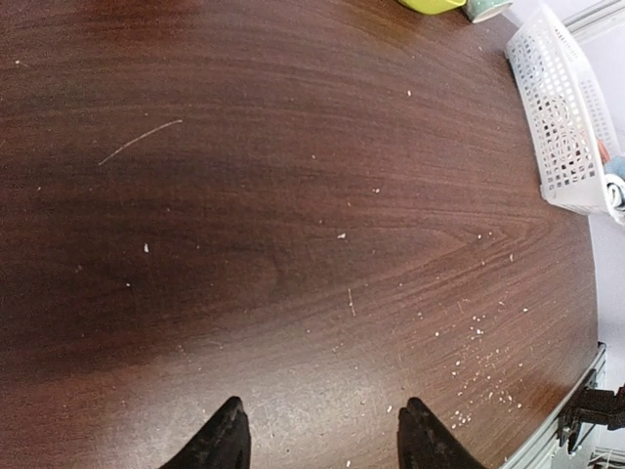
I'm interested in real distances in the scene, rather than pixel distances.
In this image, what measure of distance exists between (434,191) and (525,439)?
34.6 centimetres

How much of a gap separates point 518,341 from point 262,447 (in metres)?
0.297

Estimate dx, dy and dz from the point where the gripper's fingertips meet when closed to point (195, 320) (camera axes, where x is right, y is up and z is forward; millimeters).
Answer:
(-68, 12, 72)

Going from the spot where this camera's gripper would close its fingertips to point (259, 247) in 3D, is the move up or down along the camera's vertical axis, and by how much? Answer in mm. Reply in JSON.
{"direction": "up", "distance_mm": 51}

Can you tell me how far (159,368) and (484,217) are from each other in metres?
0.308

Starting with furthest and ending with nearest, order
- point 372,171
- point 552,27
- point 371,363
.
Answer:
point 552,27 → point 372,171 → point 371,363

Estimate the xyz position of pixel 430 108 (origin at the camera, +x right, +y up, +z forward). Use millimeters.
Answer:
(104, 129, 285)

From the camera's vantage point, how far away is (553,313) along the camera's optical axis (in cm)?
37.3

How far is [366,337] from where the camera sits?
0.708ft

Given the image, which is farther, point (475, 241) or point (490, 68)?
point (490, 68)

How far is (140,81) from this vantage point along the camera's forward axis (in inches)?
6.36

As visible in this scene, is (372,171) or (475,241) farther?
(475,241)

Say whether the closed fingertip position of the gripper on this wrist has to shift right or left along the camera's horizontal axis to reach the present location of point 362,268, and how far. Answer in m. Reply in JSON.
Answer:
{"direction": "right", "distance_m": 0.027}

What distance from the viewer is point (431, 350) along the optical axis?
244 millimetres

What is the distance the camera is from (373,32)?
0.265 metres

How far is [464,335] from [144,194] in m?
0.271

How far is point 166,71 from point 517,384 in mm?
442

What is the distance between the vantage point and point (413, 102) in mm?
273

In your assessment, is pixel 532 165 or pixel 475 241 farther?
pixel 532 165

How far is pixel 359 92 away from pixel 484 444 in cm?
36.2

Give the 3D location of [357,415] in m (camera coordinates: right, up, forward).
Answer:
(0.026, -0.118, 0.205)

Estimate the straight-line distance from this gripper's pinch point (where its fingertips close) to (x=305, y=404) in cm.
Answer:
10.6

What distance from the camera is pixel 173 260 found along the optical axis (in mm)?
163

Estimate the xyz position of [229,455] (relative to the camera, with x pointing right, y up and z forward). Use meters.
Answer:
(-0.026, -0.059, 0.077)

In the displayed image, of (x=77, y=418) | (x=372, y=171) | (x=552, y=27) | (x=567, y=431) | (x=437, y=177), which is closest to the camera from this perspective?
(x=77, y=418)

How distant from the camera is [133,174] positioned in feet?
0.514

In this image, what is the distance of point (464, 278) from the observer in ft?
0.903
